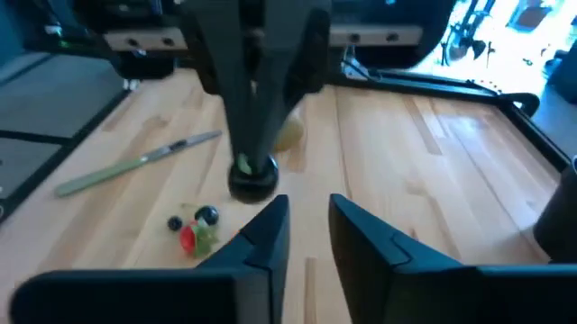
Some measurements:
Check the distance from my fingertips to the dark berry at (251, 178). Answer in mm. 30
